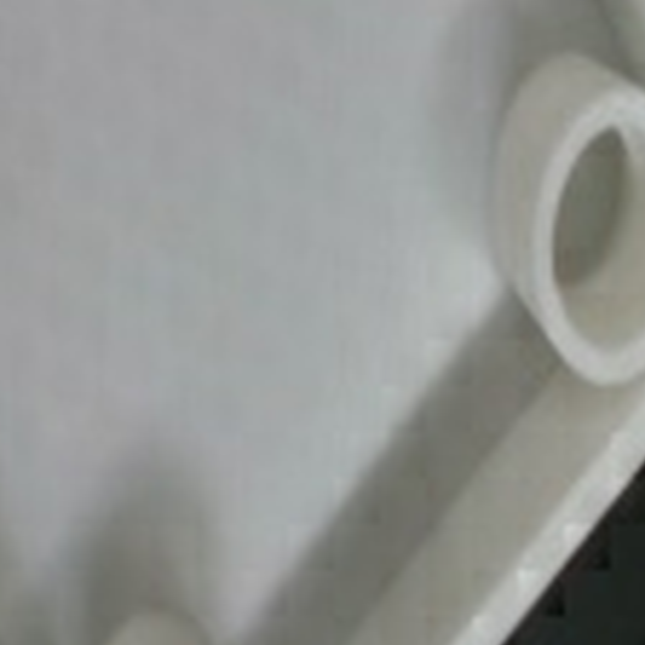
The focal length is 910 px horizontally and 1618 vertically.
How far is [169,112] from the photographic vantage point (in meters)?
0.188

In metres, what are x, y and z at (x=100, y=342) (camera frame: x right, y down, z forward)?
(-0.048, 0.003, 0.196)

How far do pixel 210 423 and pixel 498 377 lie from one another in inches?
2.56

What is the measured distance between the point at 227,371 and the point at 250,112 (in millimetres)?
33

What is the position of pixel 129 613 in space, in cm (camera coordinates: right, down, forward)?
(-4.4, 3.7, 20.9)

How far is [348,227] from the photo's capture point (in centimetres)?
19.8

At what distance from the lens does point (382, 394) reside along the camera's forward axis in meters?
0.207

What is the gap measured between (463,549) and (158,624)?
2.71 inches

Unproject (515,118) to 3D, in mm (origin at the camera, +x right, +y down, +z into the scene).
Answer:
(40, -24, 194)

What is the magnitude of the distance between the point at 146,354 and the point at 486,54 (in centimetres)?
8.2

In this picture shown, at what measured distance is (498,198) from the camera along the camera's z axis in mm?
197

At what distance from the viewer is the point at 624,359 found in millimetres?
182

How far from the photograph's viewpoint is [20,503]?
0.658 feet

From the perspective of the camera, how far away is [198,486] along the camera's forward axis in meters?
0.206

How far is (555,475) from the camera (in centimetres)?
19.4

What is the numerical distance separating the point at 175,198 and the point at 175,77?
1.5cm

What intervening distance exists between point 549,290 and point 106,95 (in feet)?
0.302

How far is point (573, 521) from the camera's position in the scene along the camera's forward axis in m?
0.190
